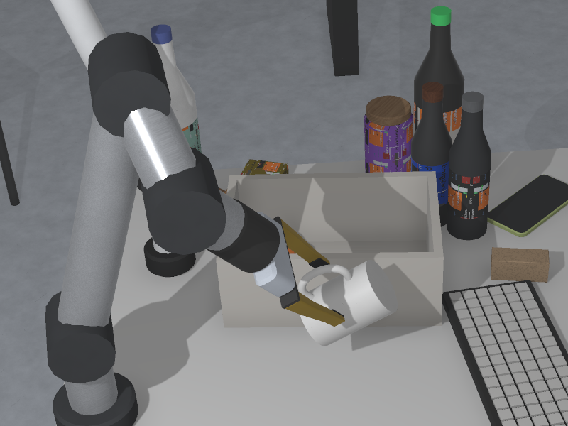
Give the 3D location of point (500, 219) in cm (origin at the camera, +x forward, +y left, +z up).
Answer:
(174.6, -33.0, -1.0)

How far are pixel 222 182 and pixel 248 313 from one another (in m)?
0.361

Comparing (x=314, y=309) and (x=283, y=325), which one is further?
(x=283, y=325)

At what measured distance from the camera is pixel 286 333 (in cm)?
158.1

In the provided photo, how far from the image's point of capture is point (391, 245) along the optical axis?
67.70 inches

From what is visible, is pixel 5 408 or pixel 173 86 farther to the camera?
pixel 5 408

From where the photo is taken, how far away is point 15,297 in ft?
10.367

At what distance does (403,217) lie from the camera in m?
1.702

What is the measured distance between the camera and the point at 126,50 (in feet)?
3.897

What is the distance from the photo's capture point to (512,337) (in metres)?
1.523

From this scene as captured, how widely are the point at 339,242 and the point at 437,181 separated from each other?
0.174m

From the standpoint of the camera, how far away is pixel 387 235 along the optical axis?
1.723 meters

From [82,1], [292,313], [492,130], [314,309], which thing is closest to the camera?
[314,309]

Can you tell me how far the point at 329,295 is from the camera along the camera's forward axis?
1.437 metres

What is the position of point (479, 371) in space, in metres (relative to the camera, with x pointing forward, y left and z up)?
(1.480, -0.252, -0.204)

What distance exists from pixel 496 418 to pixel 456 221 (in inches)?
15.11

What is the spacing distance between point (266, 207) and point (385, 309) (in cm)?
34.7
